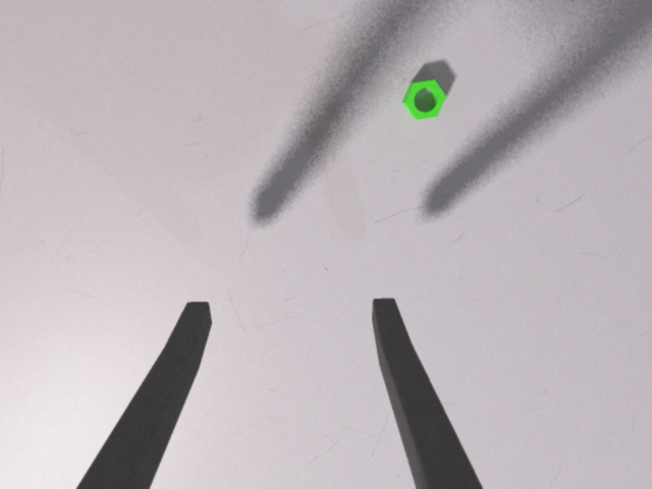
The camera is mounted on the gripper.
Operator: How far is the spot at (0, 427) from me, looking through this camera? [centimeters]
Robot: The spot at (0, 427) lies at roughly 22.6 cm from the camera.
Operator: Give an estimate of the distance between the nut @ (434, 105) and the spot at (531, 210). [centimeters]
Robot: Between the nut @ (434, 105) and the spot at (531, 210), the distance is 6.1 cm.
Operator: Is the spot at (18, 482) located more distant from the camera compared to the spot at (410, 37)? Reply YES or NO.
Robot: YES
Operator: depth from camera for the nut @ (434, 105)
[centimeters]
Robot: Along the camera's viewing axis, the nut @ (434, 105) is 17.9 cm out.
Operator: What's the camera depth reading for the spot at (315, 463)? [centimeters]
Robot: The distance between the lens and the spot at (315, 463) is 24.0 cm.
